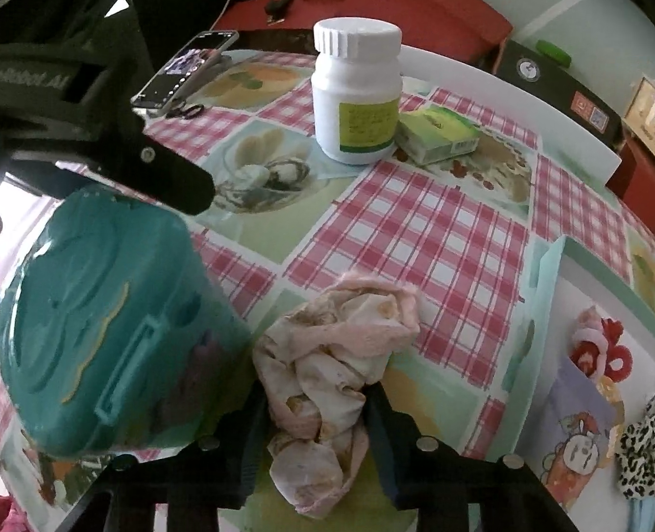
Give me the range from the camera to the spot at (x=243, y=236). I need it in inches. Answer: 6.7 in
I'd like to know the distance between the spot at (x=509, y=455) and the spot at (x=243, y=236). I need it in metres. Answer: 0.165 m
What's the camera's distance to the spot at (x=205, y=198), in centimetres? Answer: 10.7 cm
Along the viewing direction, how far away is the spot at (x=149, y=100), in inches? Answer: 10.6 in
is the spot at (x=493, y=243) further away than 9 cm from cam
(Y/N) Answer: Y
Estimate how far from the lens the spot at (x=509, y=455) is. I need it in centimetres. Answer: 5.8 cm
